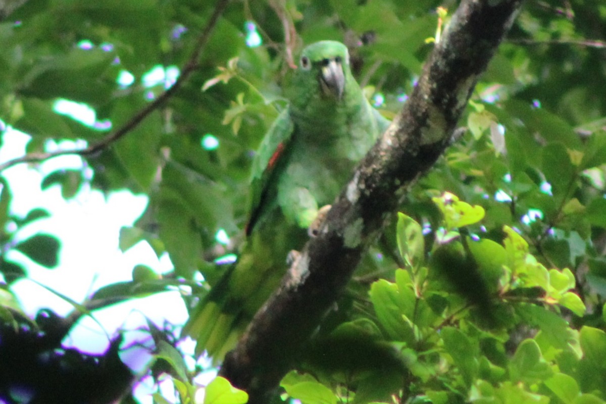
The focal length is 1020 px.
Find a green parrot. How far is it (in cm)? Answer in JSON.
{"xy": [290, 188], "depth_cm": 108.3}
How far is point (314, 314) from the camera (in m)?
0.875
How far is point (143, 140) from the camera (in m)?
1.071
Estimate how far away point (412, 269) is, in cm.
77.7
